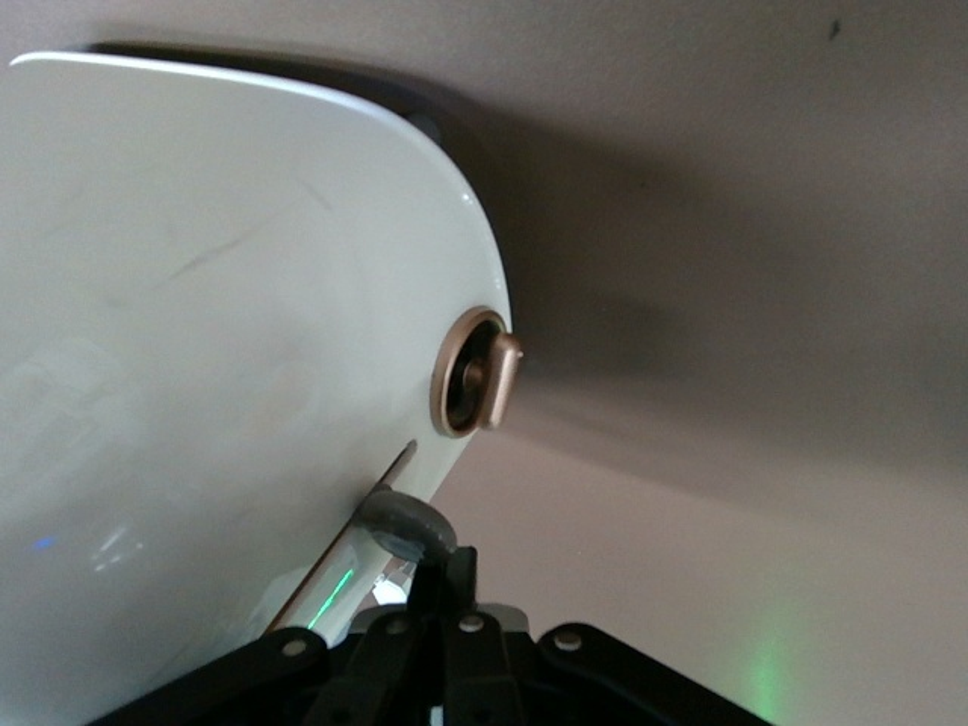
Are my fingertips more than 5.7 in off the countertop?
no
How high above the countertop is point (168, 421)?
It's 4.4 in up.
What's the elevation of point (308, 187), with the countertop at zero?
It's 2.1 in up.
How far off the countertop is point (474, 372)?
Its height is 1.8 in.
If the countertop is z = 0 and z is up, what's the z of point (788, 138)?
Its height is 0.0 in.
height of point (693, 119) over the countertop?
Its height is 0.0 in.
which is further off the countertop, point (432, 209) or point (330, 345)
Point (330, 345) is higher.
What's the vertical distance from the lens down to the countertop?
It's 5.5 in up.
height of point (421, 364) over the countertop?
Its height is 2.3 in.
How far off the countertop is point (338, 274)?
Its height is 2.6 in.
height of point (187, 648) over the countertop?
It's 5.4 in up.
